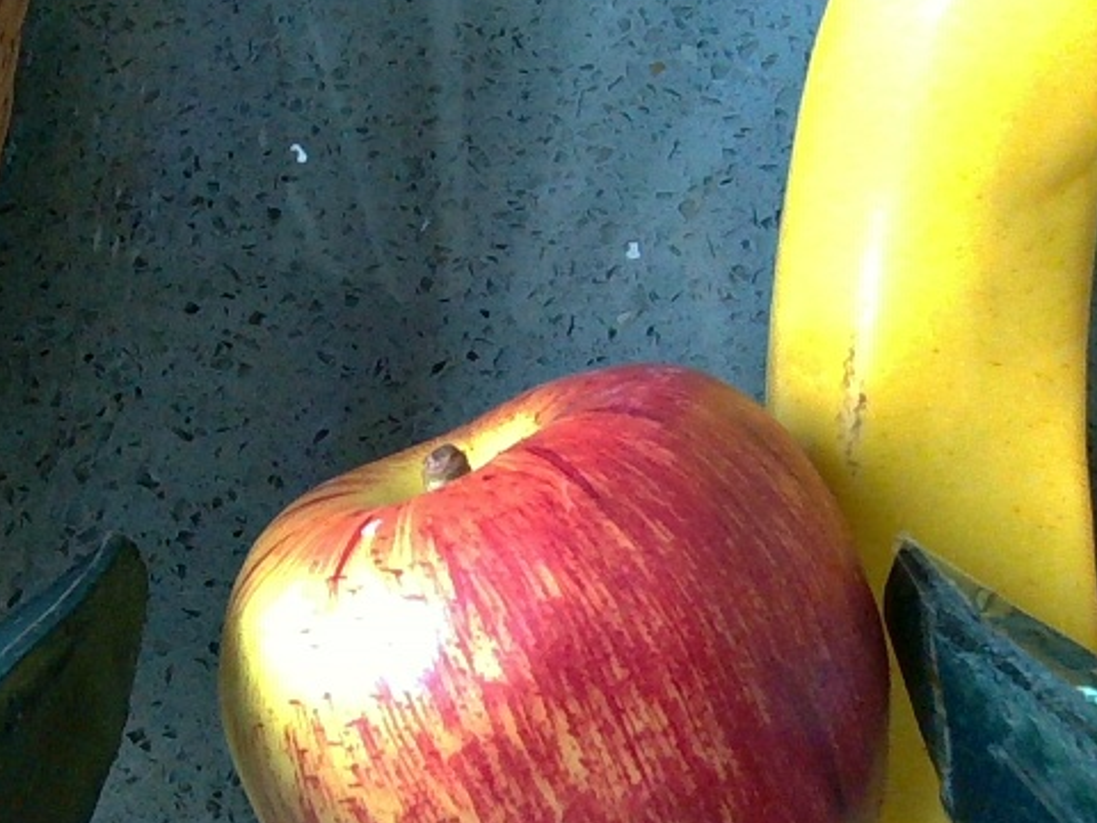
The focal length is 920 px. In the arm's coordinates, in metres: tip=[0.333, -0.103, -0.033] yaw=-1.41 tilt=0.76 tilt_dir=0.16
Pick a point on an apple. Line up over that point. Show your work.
Apple: pixel (563, 643)
Where the gripper would land: (503, 569)
Offset right in the picture ≈ 0.002 m
Offset up in the picture ≈ -0.006 m
Picture right, in the arm's axes = (cos(yaw), sin(yaw)) = (cos(-1.41), sin(-1.41)) = (0.160, -0.987)
Picture up, in the arm's axes = (-sin(yaw), cos(yaw)) = (0.987, 0.160)
Move = offset right × picture right + offset up × picture up = 0.002 × (0.160, -0.987) + (-0.006) × (0.987, 0.160) = (-0.006, -0.003) m
Goal = tip + move = (0.333, -0.103) + (-0.006, -0.003) = (0.327, -0.106) m
Length of the move = √((-0.006)² + (-0.003)²) = 0.007 m
Lined up to begin with (within 0.02 m)? 0.007 < 0.02, so yes
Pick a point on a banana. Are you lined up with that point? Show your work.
Banana: pixel (963, 275)
Where the gripper would land: (503, 569)
Offset right in the picture ≈ 0.057 m
Offset up in the picture ≈ 0.037 m
Picture right, in the arm's axes = (cos(yaw), sin(yaw)) = (cos(-1.41), sin(-1.41)) = (0.160, -0.987)
Picture up, in the arm's axes = (-sin(yaw), cos(yaw)) = (0.987, 0.160)
Move = offset right × picture right + offset up × picture up = 0.057 × (0.160, -0.987) + 0.037 × (0.987, 0.160) = (0.046, -0.050) m
Goal = tip + move = (0.333, -0.103) + (0.046, -0.050) = (0.379, -0.153) m
Length of the move = √(0.046² + (-0.050)²) = 0.068 m
Lined up (within 0.02 m)? 0.068 ≥ 0.02, so no
